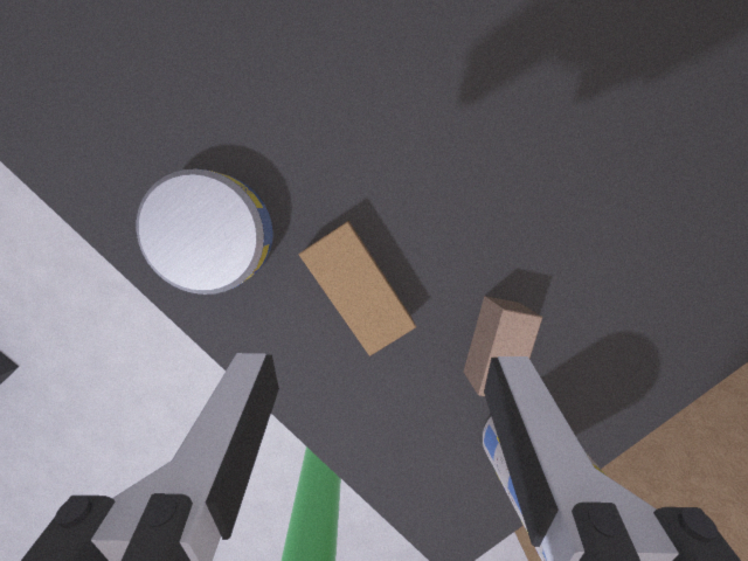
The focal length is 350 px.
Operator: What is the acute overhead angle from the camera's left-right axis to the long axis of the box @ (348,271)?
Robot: about 57°
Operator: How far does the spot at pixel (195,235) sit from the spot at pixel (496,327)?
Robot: about 0.220 m
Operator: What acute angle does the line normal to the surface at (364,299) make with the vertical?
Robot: about 0°
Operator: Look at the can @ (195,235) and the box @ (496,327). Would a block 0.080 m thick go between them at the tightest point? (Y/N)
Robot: Y
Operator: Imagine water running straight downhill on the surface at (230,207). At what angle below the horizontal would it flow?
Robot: about 0°
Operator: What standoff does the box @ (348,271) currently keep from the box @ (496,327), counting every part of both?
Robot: about 0.056 m
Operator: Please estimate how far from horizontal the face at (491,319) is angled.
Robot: about 90°
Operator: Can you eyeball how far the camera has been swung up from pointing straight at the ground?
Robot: about 12°
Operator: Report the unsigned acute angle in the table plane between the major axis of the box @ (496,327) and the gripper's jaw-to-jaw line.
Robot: about 78°
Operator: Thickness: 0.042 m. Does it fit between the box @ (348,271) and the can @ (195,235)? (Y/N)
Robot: N
